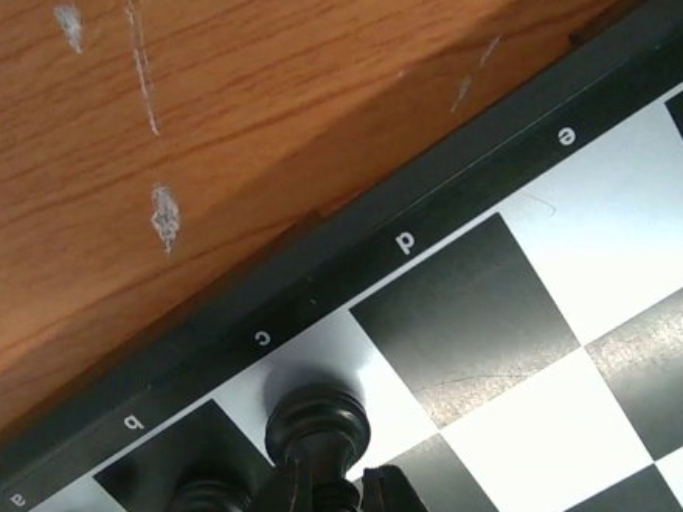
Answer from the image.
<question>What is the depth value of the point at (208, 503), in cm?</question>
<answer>11.4 centimeters</answer>
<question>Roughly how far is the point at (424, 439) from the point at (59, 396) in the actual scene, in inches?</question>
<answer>2.9 inches</answer>
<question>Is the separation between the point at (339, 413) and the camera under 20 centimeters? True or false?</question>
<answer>true</answer>
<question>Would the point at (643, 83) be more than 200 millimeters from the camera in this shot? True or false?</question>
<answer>false</answer>
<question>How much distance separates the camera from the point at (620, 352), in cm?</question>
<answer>11.4 centimeters</answer>
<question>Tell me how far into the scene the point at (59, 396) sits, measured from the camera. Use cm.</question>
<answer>12.0 centimeters</answer>
